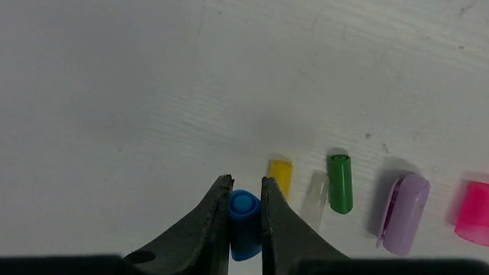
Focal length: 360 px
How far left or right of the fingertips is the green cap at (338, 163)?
Maybe 4.3 cm right.
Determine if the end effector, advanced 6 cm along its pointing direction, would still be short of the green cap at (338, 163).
no
